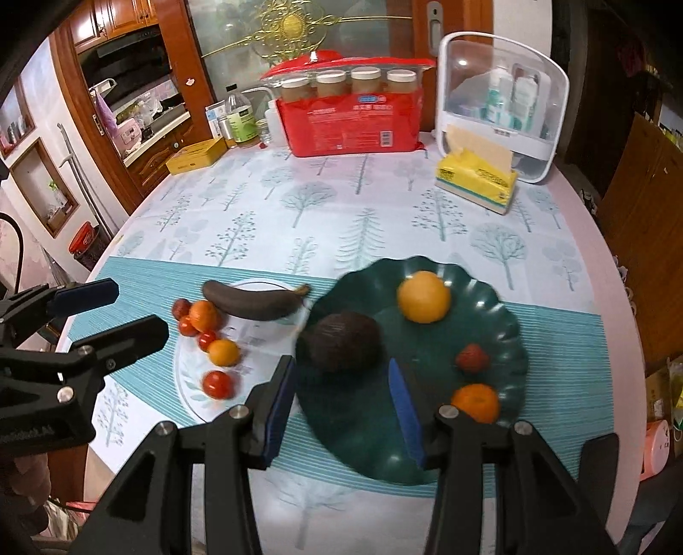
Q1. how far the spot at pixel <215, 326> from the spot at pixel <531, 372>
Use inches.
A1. 14.9

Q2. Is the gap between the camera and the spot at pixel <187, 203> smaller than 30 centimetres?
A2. no

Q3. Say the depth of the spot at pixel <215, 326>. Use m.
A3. 0.293

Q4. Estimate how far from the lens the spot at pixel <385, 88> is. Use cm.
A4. 37.4

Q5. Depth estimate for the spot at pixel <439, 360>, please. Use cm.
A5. 24.7

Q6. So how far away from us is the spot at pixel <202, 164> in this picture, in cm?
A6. 58.6

